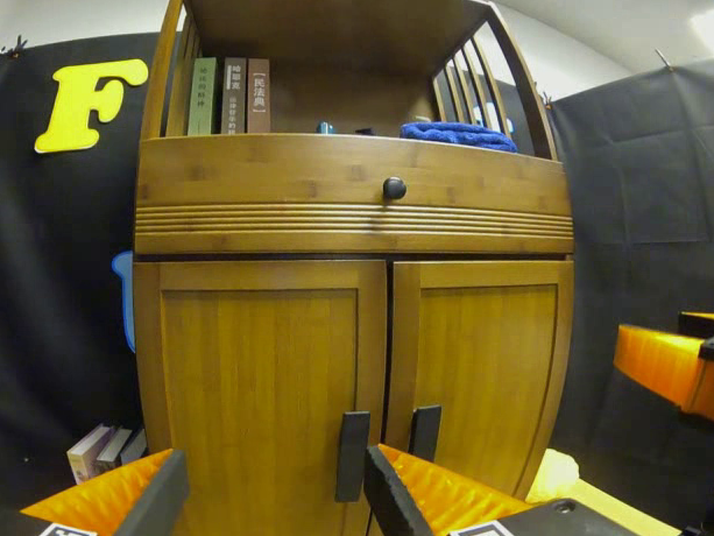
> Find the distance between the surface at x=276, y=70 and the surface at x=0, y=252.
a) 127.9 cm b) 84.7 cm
b)
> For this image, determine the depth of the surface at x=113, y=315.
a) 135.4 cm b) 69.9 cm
b)
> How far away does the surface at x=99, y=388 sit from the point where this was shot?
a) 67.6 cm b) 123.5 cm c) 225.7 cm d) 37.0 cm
a)
